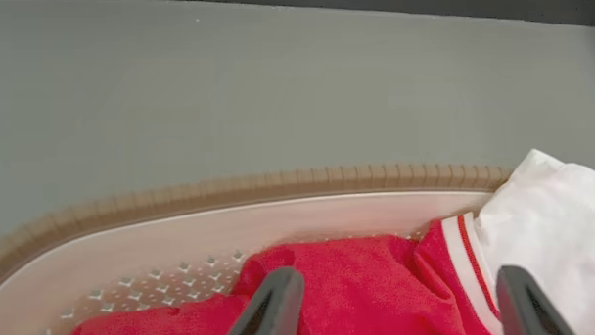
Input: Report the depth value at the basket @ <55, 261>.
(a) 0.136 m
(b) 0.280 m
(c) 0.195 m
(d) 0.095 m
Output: (c)
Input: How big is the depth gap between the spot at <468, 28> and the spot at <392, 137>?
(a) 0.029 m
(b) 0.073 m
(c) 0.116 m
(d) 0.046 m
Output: (b)
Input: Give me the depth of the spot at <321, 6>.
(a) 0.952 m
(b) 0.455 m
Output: (b)
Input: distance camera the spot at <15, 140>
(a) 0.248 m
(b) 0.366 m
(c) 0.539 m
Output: (b)
